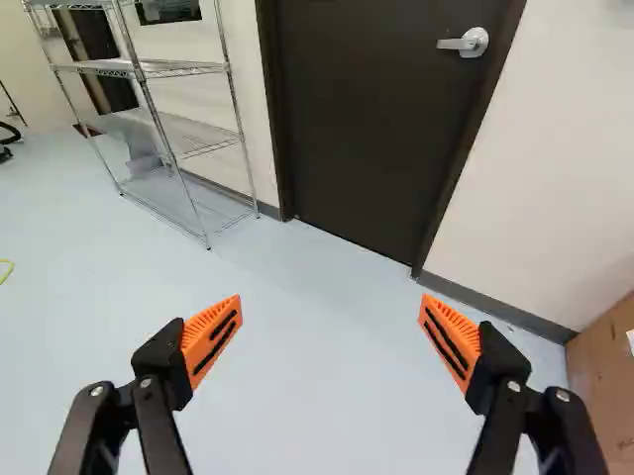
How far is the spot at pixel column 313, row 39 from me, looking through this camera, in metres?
0.95

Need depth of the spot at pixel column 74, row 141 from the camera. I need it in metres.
2.74

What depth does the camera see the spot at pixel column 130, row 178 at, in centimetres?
195

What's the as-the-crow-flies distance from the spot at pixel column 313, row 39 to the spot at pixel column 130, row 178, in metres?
1.89

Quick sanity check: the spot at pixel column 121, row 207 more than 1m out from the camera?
yes

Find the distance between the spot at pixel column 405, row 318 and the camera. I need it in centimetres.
103

